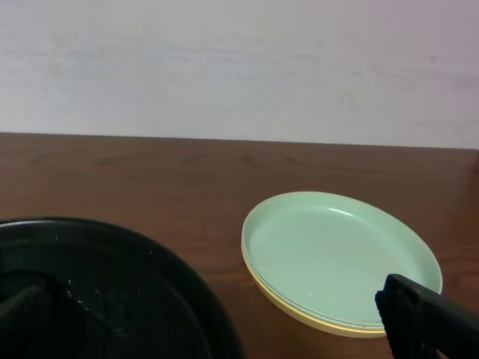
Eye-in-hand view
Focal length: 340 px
**Question:** What distance is the plates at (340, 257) from the camera at? Tell me briefly.
**Answer:** Its depth is about 354 mm.

**Question:** What lateral offset separates the plates from the gripper's fingertips? Tell me briefly.
**Answer:** Close to 141 mm right.

